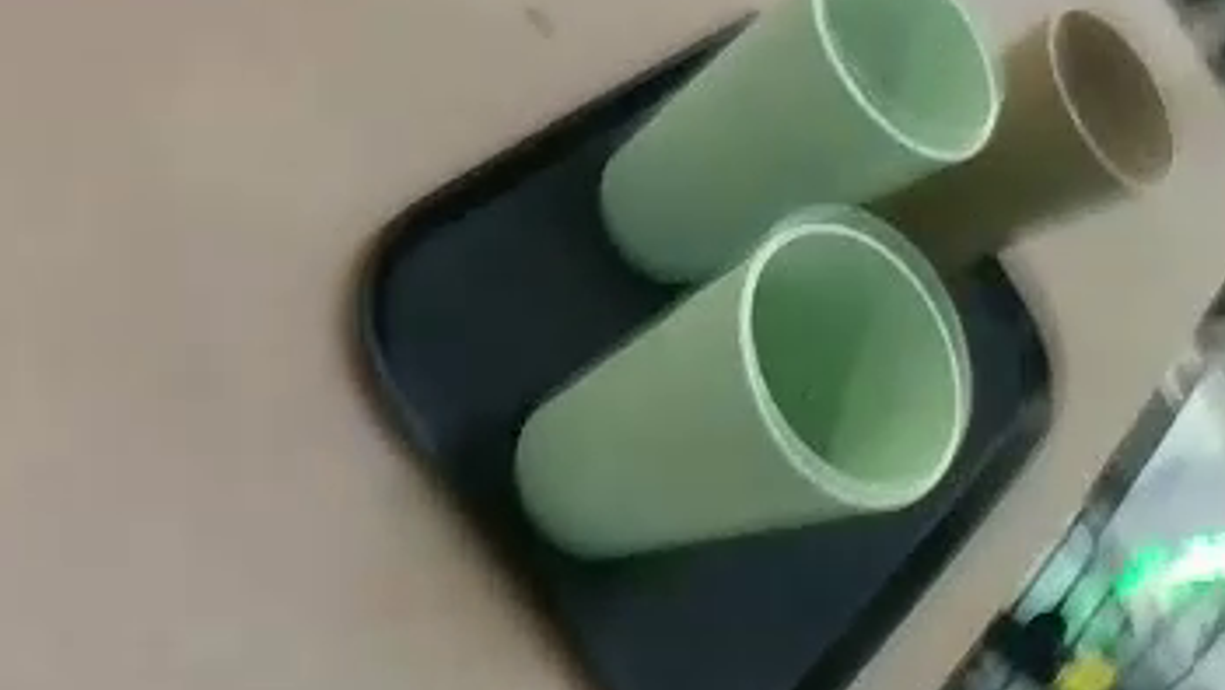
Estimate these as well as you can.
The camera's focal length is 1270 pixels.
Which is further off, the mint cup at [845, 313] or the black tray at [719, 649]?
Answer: black tray
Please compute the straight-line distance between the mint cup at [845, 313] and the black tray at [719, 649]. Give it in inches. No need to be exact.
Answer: 6
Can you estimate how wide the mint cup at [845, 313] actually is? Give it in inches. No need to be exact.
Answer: 3
